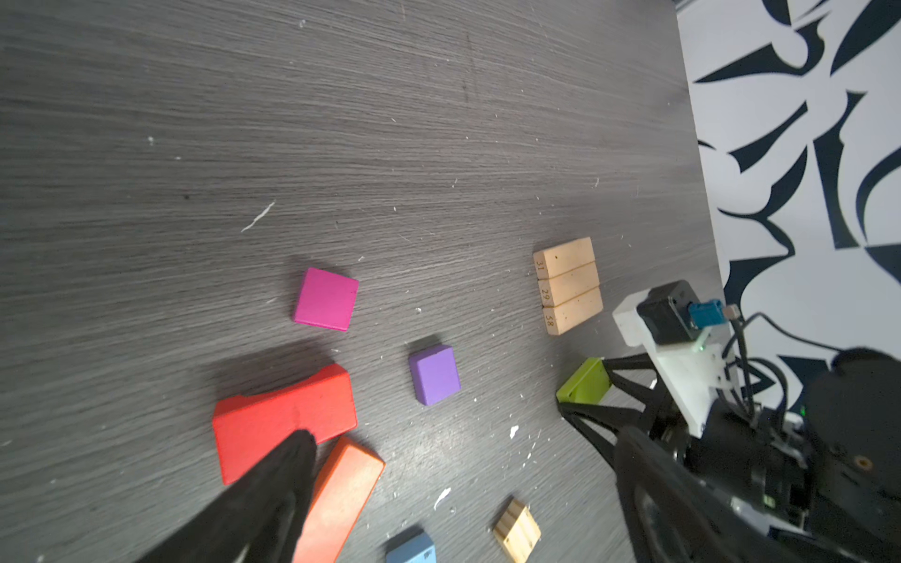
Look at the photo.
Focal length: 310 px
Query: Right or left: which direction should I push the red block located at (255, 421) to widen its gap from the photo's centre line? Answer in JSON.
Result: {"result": "left"}
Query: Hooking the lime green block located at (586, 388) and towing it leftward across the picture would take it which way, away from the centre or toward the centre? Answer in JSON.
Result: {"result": "toward the centre"}
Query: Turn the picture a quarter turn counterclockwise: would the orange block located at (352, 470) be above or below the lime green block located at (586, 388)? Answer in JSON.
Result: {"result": "below"}
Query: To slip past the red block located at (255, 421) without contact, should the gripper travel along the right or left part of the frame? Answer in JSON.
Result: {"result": "right"}
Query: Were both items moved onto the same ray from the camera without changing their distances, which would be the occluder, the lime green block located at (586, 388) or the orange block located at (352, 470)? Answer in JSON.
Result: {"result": "the orange block"}
